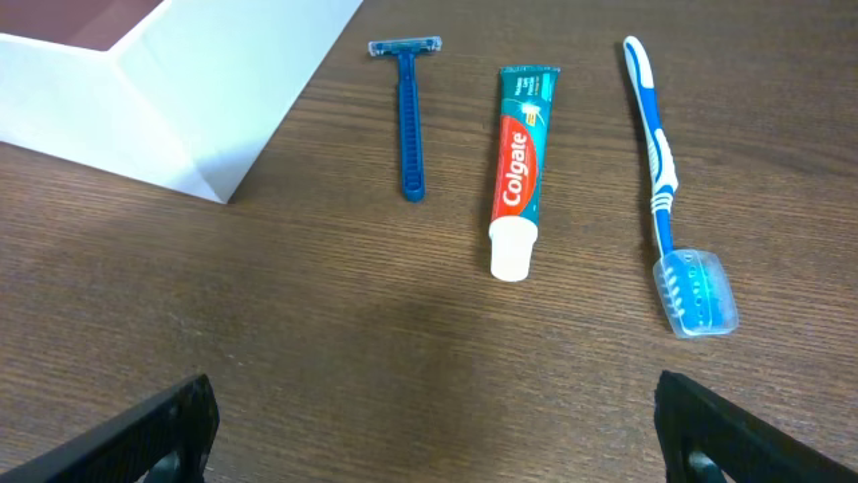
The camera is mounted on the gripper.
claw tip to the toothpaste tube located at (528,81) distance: 0.209 m
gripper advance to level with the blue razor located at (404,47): 0.234 m
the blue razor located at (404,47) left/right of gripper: left
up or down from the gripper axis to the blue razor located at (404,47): up
